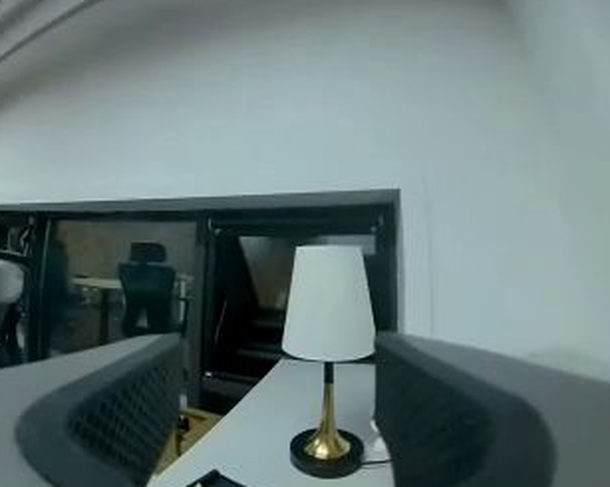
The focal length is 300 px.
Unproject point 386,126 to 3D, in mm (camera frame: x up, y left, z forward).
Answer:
(433, -315, 1055)

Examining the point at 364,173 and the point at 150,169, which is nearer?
the point at 364,173

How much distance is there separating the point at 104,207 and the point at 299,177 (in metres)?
1.186

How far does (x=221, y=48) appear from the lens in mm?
1242

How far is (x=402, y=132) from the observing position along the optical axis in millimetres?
1042

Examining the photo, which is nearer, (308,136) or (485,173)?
(485,173)

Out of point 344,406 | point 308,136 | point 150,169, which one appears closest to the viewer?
point 344,406

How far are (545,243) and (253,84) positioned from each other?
1.316 metres

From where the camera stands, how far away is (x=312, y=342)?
1.491ft

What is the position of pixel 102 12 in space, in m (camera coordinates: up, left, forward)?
(1.599, 1.445, 1.444)

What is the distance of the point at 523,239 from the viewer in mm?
927

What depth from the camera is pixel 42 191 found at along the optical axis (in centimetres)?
148.9

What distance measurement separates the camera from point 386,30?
107.0cm

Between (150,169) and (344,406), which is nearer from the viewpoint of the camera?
(344,406)

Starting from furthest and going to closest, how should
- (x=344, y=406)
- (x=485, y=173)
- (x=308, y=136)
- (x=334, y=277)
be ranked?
(x=308, y=136)
(x=485, y=173)
(x=344, y=406)
(x=334, y=277)

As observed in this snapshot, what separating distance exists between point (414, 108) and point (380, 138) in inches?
7.09

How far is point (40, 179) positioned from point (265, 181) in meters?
1.617

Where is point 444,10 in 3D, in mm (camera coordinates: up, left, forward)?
(984, -643, 1014)

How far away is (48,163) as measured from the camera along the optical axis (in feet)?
4.906

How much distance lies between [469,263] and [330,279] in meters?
0.719

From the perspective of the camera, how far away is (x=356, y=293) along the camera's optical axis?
476mm

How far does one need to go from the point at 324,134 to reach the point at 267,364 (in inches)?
49.79

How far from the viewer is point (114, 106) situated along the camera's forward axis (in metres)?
1.380
